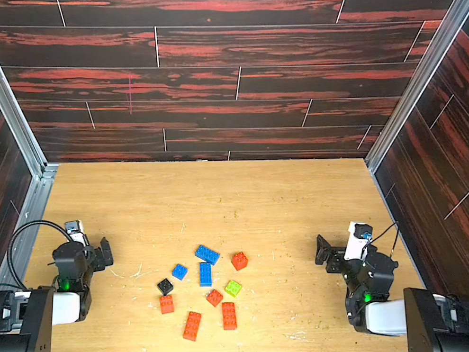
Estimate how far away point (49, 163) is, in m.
1.269
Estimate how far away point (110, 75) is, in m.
0.976
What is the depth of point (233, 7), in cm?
83.8
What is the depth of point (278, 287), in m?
0.943
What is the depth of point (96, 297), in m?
0.938
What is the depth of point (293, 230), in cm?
106.0
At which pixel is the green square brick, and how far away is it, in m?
(232, 287), 0.926 m
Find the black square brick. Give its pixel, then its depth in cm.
(165, 285), 92.4 cm
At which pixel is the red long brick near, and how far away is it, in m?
(190, 332), 0.853 m
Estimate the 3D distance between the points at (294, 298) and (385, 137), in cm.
62.4
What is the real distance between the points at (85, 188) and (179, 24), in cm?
60.6
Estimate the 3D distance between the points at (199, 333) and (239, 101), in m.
0.663
